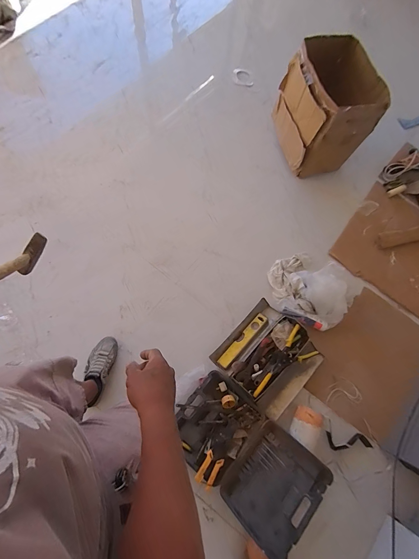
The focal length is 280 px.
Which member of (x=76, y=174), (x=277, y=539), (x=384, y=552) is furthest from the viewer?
(x=76, y=174)

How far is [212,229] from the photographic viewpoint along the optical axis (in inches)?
55.45

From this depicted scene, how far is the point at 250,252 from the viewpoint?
54.77 inches

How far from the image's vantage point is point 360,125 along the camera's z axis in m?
1.27

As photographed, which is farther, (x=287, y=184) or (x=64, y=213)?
(x=287, y=184)

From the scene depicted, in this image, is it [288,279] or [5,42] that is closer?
[288,279]

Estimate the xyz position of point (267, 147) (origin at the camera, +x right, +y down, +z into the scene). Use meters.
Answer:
(0.319, -0.718, 1.551)

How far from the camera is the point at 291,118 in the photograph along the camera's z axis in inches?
57.27

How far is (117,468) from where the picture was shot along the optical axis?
48.4cm

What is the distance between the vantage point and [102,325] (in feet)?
4.01

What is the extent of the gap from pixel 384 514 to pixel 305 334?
72.0 cm

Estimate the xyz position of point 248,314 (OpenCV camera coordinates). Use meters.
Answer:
(0.176, 0.160, 1.283)

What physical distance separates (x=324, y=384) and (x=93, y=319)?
103.9 cm

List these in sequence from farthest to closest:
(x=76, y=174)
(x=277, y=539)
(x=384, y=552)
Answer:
(x=76, y=174)
(x=384, y=552)
(x=277, y=539)

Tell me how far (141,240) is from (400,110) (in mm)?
1837

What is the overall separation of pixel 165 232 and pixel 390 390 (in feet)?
3.96

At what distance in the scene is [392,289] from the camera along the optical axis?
1409 mm

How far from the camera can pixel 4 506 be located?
0.712 feet

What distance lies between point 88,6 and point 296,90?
1437mm

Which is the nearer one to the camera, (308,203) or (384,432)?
(384,432)

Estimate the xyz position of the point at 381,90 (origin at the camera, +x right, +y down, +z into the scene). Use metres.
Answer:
(0.775, -0.850, 1.282)

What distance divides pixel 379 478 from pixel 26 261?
141.3 centimetres

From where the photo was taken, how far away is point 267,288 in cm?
132.6
